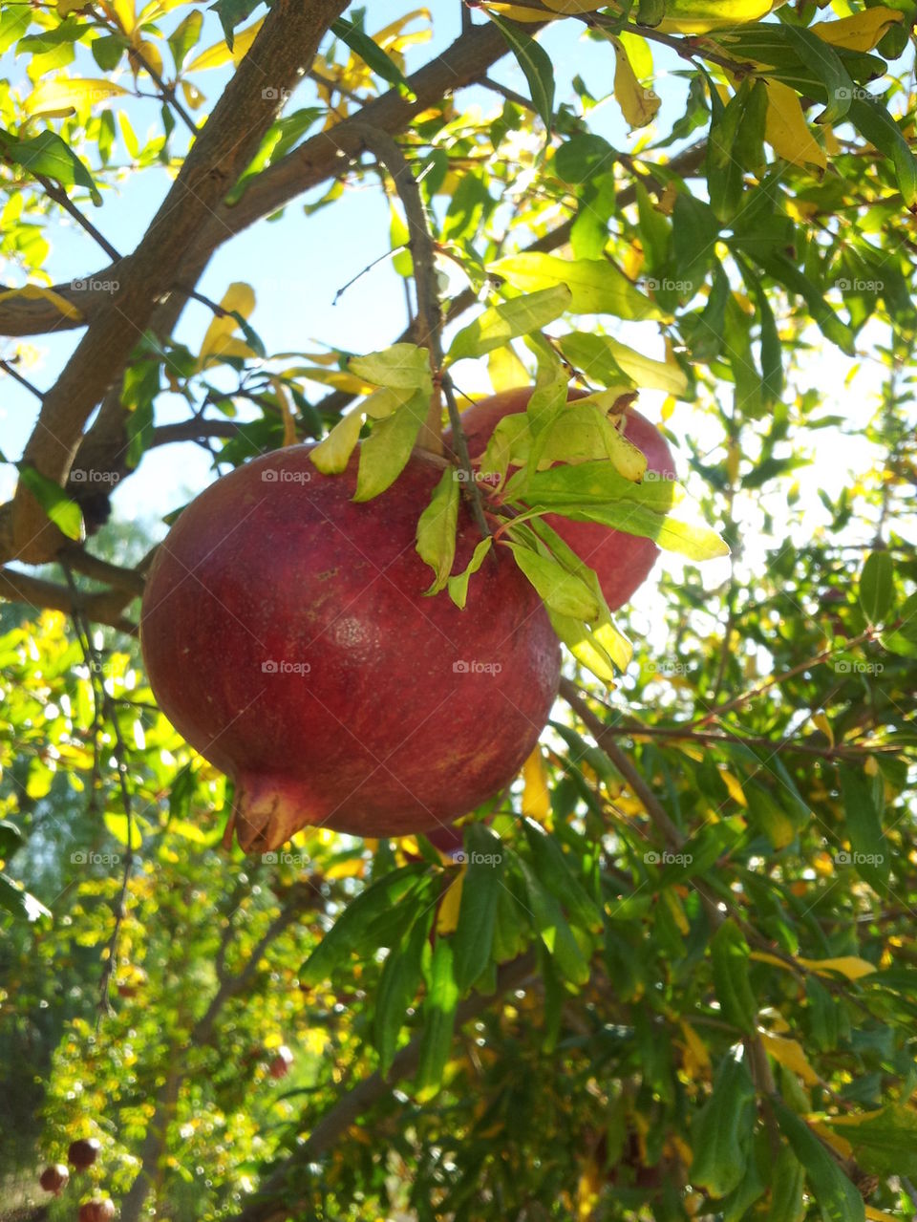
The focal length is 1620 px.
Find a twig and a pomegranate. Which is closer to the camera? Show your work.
Twig: pixel (123, 787), depth ≈ 53.5 cm
Pomegranate: pixel (342, 655), depth ≈ 37.2 cm
Comparison: 37.2 < 53.5
Closer to the camera: pomegranate
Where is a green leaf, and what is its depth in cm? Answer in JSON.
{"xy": [580, 283], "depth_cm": 42.8}
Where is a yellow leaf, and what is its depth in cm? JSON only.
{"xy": [69, 96], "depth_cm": 57.5}
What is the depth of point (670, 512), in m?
0.383
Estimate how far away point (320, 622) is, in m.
0.372
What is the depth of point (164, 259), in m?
0.455
